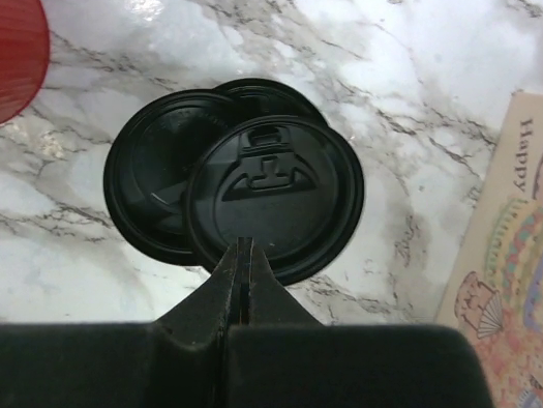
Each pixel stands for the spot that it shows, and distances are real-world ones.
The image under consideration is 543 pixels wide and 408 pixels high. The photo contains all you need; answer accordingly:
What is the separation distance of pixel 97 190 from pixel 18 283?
0.085m

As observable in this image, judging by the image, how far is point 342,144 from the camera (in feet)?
0.671

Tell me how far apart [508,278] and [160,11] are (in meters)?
0.256

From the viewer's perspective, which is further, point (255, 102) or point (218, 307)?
point (255, 102)

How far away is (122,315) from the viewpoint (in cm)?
27.8

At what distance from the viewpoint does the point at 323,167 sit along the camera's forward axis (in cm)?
20.8

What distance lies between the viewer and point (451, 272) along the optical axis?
0.303m

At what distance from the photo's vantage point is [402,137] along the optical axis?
0.262 meters

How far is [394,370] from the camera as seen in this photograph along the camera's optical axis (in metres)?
0.032

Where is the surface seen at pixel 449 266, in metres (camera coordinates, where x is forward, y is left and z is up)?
(0.301, -0.131, -0.046)

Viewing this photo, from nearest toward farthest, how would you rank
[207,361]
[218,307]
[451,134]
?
[207,361], [218,307], [451,134]

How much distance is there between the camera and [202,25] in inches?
8.81

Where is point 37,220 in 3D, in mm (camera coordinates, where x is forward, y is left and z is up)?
(248, 145, -10)

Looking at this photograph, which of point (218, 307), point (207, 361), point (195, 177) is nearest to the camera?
point (207, 361)

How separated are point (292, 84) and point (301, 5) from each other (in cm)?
4.3

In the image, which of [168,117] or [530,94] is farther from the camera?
[530,94]

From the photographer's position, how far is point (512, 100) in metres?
0.263

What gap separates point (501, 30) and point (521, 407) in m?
0.219

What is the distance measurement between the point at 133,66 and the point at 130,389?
8.85 inches

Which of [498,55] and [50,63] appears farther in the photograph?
[498,55]

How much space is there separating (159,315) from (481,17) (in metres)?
0.282

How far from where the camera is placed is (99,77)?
22.5cm

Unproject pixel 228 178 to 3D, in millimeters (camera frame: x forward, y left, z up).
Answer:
(201, 22, 13)
